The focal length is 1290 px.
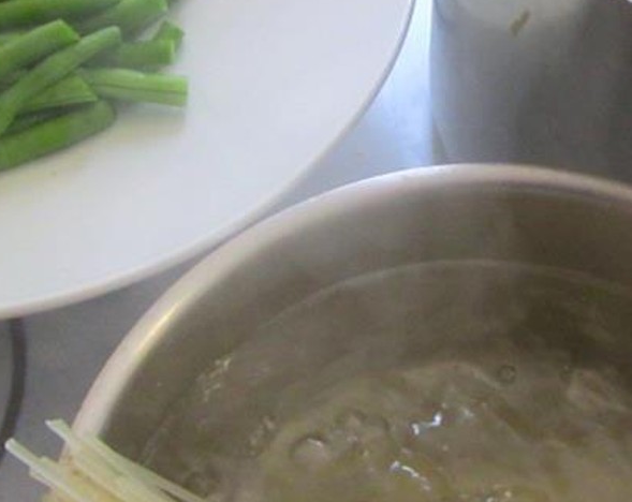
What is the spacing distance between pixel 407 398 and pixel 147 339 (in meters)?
0.13

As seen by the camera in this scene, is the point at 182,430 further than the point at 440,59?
No

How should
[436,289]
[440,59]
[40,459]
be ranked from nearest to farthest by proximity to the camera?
[40,459] < [436,289] < [440,59]

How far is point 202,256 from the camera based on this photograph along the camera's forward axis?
571 millimetres

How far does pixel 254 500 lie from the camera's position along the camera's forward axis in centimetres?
51

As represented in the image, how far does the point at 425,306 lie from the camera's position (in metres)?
0.54

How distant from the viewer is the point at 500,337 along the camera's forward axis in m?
0.55

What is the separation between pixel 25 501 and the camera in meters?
0.61

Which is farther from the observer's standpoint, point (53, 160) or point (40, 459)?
point (53, 160)

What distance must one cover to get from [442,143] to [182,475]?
0.27 meters

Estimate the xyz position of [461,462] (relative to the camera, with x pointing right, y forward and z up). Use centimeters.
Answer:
(6, 53, -9)

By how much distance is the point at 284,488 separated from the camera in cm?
52

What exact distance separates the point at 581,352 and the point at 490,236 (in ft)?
0.23

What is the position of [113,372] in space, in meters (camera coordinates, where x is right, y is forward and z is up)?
(-0.07, 0.45, -0.04)

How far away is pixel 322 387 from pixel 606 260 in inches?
5.0

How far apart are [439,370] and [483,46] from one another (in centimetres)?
15

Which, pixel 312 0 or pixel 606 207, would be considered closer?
pixel 606 207

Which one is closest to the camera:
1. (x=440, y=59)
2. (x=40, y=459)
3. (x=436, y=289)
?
(x=40, y=459)

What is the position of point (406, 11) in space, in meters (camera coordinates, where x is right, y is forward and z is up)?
(0.05, 0.64, 0.12)

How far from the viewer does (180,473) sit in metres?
0.51

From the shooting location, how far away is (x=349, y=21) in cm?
65

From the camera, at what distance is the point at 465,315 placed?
0.55m

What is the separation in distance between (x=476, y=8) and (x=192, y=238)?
163 mm
